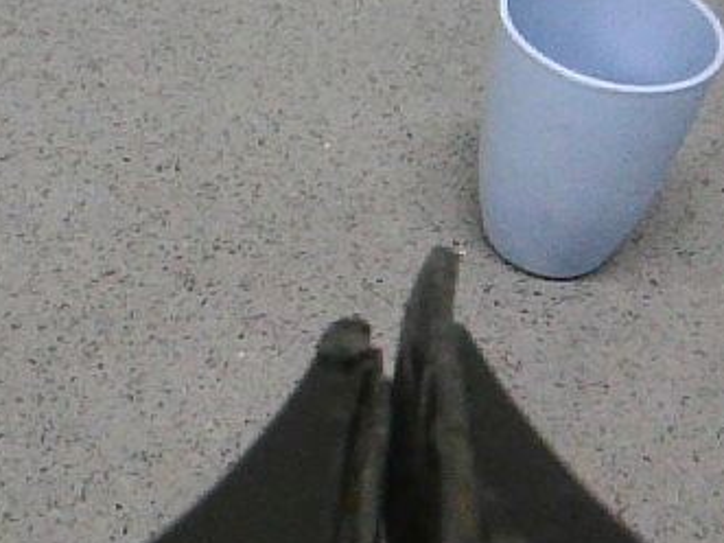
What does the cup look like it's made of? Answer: Probably plastic.
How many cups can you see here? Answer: There is one cup.
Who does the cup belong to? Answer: Can't tell from the photo.
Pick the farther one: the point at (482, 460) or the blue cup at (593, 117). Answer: the blue cup at (593, 117)
